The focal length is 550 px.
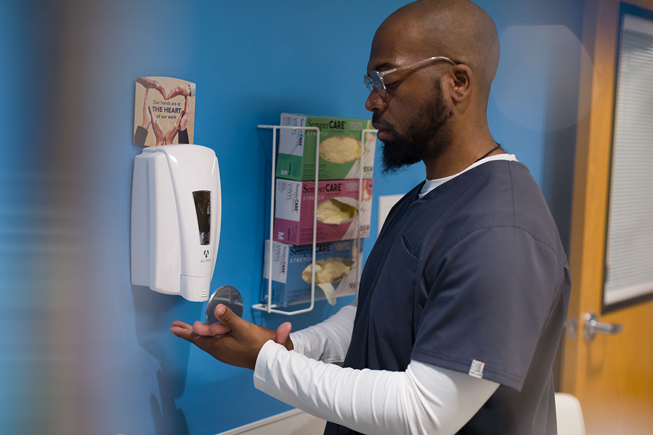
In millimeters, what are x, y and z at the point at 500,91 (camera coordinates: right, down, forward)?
(569, -413, 1805)

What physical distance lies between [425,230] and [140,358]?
58 cm

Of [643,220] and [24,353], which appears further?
[643,220]

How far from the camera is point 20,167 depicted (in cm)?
84

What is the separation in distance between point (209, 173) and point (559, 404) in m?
1.13

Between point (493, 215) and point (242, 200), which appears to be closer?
point (493, 215)

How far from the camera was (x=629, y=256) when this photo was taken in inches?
81.8

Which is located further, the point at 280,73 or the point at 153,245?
the point at 280,73

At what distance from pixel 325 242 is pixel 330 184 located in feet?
0.45

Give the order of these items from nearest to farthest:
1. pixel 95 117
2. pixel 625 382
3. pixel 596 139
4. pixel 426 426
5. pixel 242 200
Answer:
pixel 426 426 → pixel 95 117 → pixel 242 200 → pixel 596 139 → pixel 625 382

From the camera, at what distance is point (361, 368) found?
0.96 metres

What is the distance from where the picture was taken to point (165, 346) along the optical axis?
108cm

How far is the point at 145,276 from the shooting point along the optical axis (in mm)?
987

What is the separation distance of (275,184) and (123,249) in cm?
37

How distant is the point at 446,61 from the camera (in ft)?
2.92

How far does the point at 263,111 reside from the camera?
119 centimetres

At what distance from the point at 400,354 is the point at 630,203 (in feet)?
5.04

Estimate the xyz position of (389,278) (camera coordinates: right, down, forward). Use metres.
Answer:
(0.10, 0.10, 0.91)

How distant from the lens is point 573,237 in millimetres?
1863

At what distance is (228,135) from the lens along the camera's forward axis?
112 centimetres

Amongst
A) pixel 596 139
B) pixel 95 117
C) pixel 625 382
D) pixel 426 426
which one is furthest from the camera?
pixel 625 382

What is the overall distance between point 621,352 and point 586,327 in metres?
0.31

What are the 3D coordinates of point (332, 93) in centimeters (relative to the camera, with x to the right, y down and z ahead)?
(2, -30, 133)
